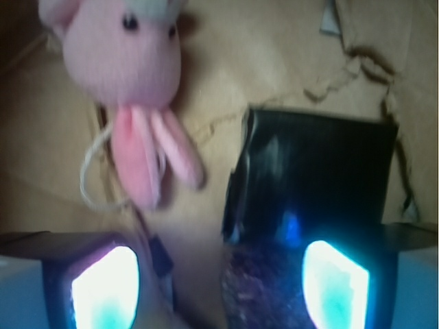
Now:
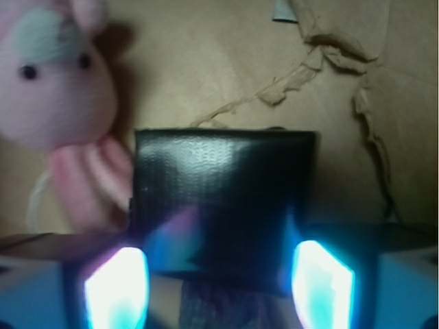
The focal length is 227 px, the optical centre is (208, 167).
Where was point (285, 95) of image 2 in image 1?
[327, 93]
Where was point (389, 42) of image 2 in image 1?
[409, 62]
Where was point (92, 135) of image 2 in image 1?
[160, 100]
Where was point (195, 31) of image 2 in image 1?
[254, 29]
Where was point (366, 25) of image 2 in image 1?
[392, 47]
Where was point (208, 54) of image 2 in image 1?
[263, 50]
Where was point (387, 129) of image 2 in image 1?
[407, 130]
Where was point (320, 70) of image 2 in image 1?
[357, 76]
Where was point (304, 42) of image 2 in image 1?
[345, 52]
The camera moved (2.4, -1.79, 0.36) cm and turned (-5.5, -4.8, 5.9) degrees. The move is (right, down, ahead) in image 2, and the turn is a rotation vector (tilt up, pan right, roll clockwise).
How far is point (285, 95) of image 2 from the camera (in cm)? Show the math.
Match in image 1: (327, 93)
Lens distortion: small
Corrected for the turn = (327, 93) rotated by (5.5, 4.8, -5.9) degrees = (348, 49)
Disparity in x = 348 - 285 = 63 px
Pixels from centre = 348 - 208 = 140 px
Depth = (focal length · move right - pixels from centre · move ahead) / disparity = (227 · 2.4 - 140 · 0.36) / 63 = (544.8 - 50.4) / 63 = 494.4 / 63 = 7.8 cm
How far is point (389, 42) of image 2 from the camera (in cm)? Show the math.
Match in image 1: (409, 62)
Lens distortion: too large to triangulate
Estimated depth ≈ 6.8 cm
